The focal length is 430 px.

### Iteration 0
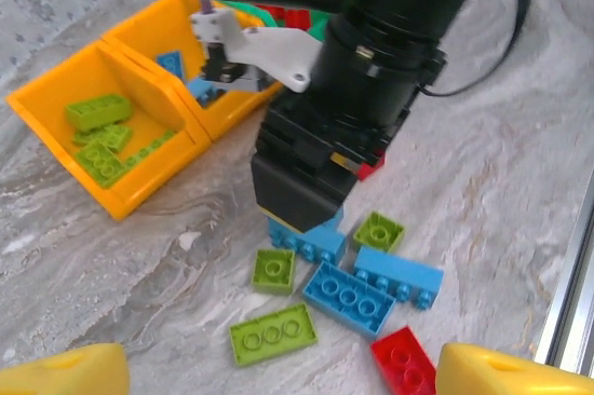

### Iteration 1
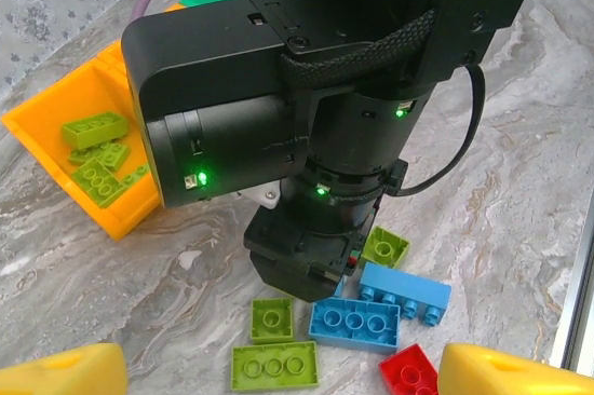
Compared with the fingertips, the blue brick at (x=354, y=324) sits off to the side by 5.6 centimetres right.
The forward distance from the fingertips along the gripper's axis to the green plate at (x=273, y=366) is 16.5 centimetres.
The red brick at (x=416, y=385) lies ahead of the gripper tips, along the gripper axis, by 13.6 centimetres.
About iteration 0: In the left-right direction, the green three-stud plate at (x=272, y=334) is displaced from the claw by 0.6 centimetres left.
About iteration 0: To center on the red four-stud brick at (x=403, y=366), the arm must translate right.
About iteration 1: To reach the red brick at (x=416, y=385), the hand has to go right.
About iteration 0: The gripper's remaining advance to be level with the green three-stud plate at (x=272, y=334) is 18.7 centimetres.
